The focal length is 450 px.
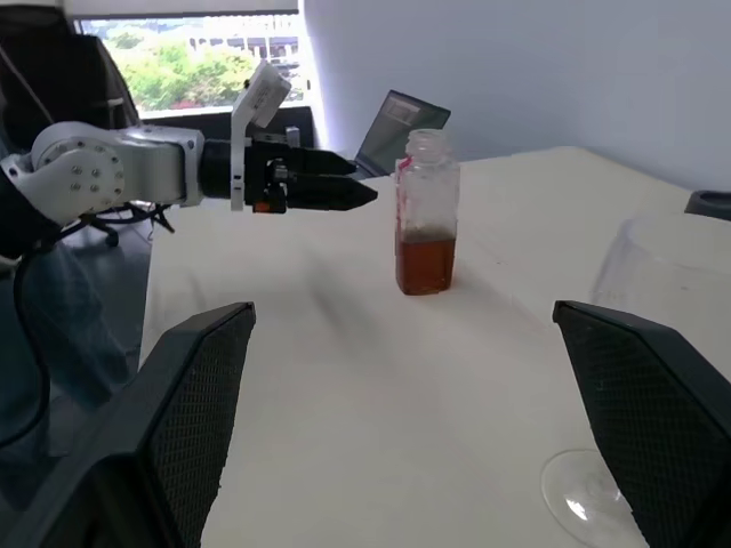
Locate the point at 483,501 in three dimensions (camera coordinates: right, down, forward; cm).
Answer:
(7.4, 13.5, 26.1)

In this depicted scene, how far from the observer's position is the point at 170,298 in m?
0.455

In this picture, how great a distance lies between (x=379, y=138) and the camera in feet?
3.849

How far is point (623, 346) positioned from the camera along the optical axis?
7.7 centimetres

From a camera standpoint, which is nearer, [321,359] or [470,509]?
[470,509]

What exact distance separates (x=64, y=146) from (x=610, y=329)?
357 mm

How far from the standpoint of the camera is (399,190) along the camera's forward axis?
399 mm

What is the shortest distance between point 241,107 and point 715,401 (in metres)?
0.342

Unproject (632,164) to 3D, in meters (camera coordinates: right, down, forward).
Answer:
(0.465, -0.184, 0.752)

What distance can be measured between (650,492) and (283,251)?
49.1 centimetres

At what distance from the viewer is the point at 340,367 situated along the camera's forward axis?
36.3 centimetres

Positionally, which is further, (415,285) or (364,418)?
(415,285)

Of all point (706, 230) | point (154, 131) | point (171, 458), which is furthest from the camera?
point (154, 131)

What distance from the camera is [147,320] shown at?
42.2 cm

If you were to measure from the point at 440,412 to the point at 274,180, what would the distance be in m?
0.220

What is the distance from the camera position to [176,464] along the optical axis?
62 mm

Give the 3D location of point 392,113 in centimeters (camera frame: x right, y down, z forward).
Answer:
(8.8, -41.5, 116.2)

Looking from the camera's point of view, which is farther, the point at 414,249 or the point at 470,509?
the point at 414,249

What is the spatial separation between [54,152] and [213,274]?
20.9 cm

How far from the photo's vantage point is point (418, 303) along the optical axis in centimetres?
43.9

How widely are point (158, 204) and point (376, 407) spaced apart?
0.803 feet

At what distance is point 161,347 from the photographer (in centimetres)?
7.3

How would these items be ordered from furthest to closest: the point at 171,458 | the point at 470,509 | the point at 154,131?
the point at 154,131, the point at 470,509, the point at 171,458
